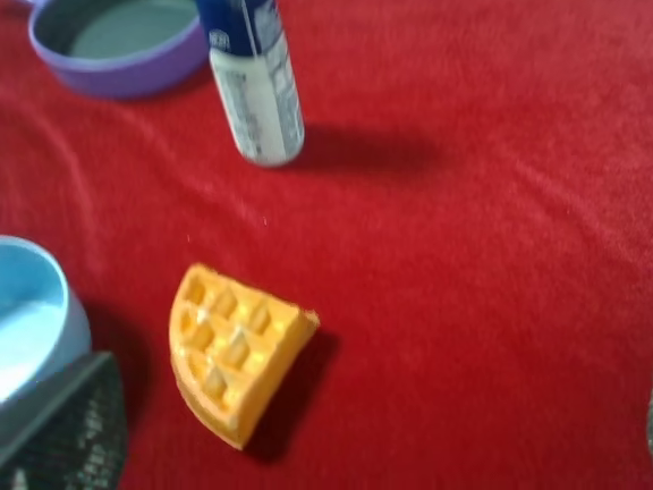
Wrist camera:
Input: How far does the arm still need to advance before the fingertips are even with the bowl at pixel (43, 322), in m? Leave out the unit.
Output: 0.266
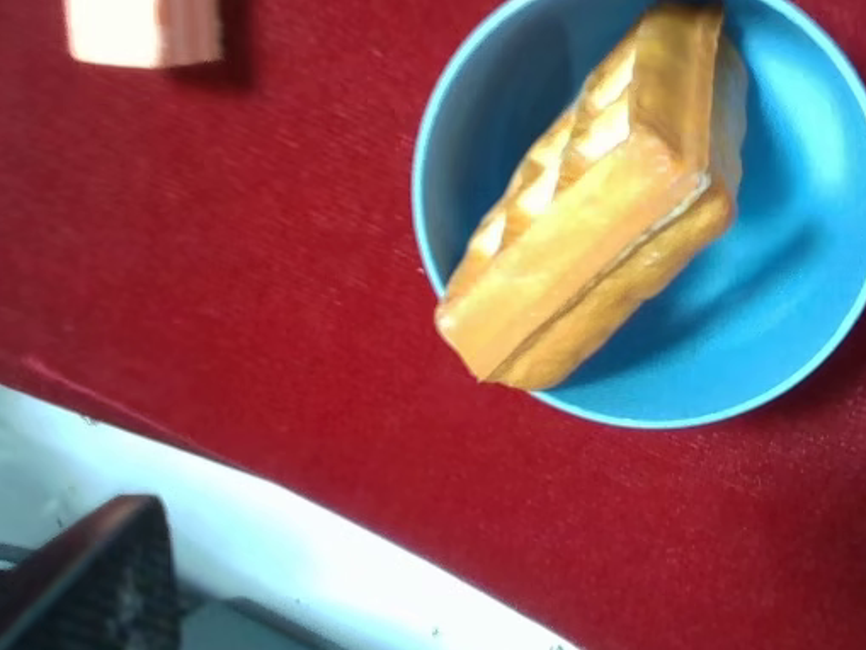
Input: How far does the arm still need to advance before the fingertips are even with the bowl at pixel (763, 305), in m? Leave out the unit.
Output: 0.162
